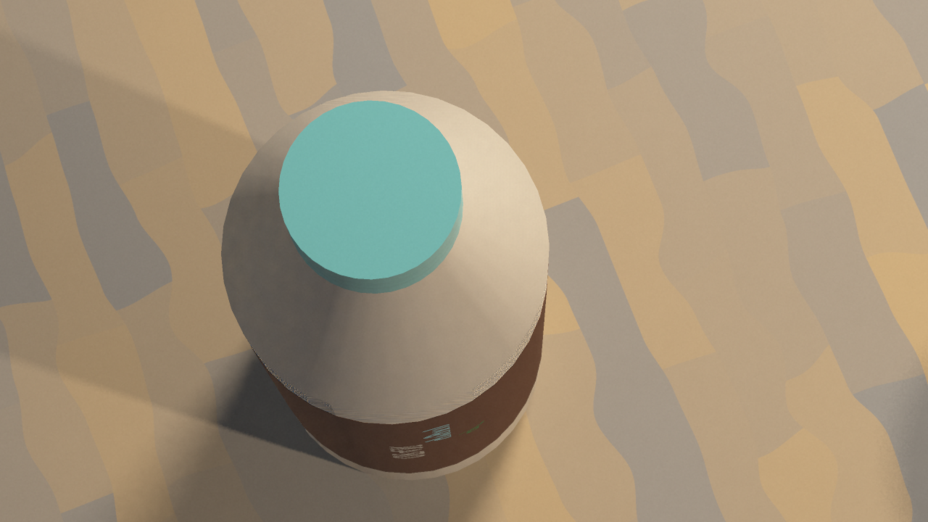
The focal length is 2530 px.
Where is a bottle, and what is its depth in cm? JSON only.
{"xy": [392, 280], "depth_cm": 41.4}
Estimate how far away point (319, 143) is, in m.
0.415
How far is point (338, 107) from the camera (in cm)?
41.6
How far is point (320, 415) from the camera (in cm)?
48.6
